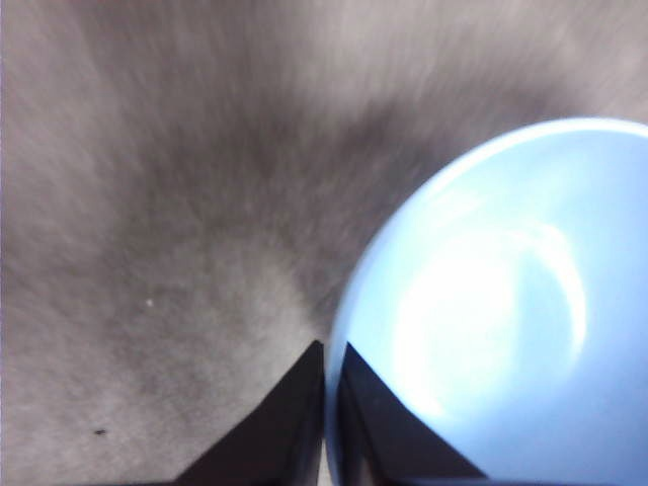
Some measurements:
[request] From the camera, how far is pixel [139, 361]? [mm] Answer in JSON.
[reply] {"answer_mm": 162}
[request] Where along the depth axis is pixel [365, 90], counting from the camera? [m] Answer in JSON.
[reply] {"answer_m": 0.169}
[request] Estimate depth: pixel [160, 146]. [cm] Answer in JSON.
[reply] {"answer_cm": 15.9}
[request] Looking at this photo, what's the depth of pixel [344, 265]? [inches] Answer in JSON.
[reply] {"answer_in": 6.8}
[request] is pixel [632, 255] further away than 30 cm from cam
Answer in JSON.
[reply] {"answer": false}
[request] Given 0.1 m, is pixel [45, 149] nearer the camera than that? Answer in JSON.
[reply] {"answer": false}
